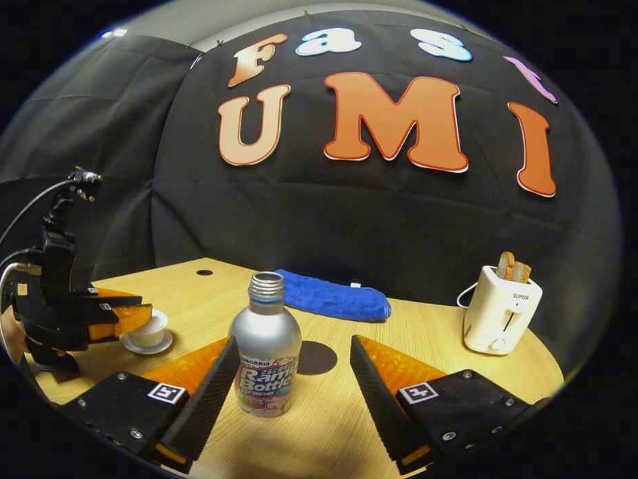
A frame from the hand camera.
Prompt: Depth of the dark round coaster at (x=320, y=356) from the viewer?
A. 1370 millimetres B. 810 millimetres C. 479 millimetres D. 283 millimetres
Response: D. 283 millimetres

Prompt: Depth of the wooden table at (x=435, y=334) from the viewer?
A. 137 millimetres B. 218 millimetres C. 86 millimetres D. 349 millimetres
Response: D. 349 millimetres

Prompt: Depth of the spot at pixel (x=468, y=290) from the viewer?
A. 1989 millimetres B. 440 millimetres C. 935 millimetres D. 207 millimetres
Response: B. 440 millimetres

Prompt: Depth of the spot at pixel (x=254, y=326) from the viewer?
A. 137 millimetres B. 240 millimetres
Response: A. 137 millimetres

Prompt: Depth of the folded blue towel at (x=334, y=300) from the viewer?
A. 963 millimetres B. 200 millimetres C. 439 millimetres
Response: C. 439 millimetres

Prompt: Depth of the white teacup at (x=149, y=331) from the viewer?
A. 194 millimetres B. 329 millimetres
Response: A. 194 millimetres

